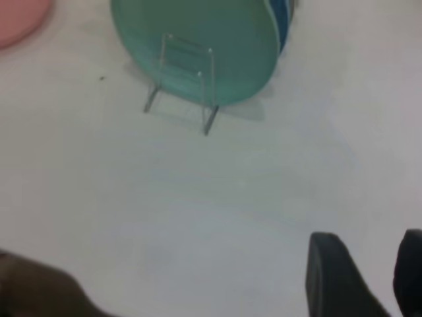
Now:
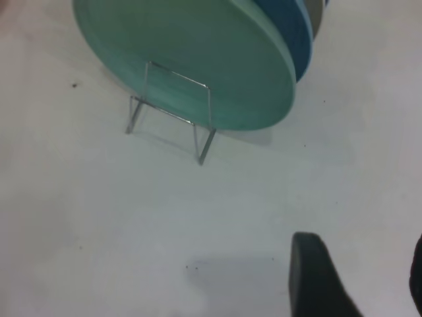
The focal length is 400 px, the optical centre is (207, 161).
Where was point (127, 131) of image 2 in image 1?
[145, 110]
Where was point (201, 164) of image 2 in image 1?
[206, 134]
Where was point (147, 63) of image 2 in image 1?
[163, 51]
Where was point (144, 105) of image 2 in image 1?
[159, 91]
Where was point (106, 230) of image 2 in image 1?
[127, 184]
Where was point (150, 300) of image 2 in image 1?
[165, 239]
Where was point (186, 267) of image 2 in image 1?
[196, 212]
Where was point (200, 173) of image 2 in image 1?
[206, 141]
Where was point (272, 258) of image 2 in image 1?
[270, 206]
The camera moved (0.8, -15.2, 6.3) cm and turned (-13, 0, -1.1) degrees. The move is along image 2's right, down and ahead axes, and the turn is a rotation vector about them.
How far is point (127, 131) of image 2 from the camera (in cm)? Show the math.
Match in image 1: (145, 110)
Lens distortion: small
Without the rotation = (145, 110) rotated by (13, 0, 1.1) degrees = (143, 12)
Disparity in y = 12 - 131 = -119 px
Pixels from centre = 12 - 161 = -149 px
Depth = (focal length · move down - pixels from centre · move ahead) / disparity = (400 · (-15.2) - (-149) · 6.3) / (-119) = (-6080 - (-938.7)) / (-119) = -5141.3 / (-119) = 43.2 cm
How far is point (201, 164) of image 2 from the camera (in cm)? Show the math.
Match in image 1: (206, 134)
Lens distortion: small
Without the rotation = (206, 134) rotated by (13, 0, 1.1) degrees = (207, 40)
Disparity in y = 40 - 164 = -124 px
Pixels from centre = 40 - 161 = -121 px
Depth = (focal length · move down - pixels from centre · move ahead) / disparity = (400 · (-15.2) - (-121) · 6.3) / (-124) = (-6080 - (-762.3)) / (-124) = -5317.7 / (-124) = 42.9 cm
